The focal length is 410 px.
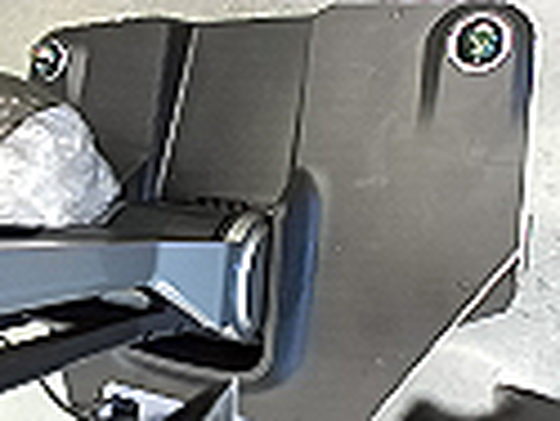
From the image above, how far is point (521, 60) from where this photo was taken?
0.359m

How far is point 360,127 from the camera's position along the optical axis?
40.9cm

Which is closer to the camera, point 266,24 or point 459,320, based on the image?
point 459,320

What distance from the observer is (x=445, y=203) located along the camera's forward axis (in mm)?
376

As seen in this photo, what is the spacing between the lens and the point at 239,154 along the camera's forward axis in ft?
1.614

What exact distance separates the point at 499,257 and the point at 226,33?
0.430 m

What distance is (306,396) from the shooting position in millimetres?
403

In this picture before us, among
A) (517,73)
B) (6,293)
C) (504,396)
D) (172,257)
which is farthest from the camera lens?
(517,73)

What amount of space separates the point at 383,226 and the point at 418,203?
0.133 ft

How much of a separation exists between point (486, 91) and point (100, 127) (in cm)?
45.5

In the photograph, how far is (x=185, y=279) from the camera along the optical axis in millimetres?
329

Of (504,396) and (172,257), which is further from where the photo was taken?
(172,257)

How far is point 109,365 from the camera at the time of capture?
0.510 metres

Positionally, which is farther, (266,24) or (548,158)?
(548,158)

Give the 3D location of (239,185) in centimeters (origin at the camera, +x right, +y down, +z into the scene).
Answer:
(-4.7, -2.9, 48.4)

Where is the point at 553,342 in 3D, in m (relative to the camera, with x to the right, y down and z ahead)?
(0.417, 0.202, 0.589)

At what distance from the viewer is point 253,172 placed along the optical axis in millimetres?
479

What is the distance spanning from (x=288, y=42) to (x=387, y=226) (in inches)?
10.42

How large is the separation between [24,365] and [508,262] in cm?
37.1

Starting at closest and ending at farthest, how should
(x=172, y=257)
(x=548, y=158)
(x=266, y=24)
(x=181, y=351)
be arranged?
(x=172, y=257)
(x=181, y=351)
(x=266, y=24)
(x=548, y=158)

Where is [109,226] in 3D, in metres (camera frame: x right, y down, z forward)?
(-0.166, 0.016, 0.411)

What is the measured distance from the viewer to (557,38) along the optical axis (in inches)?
22.56

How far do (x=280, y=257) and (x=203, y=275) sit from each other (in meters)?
0.080
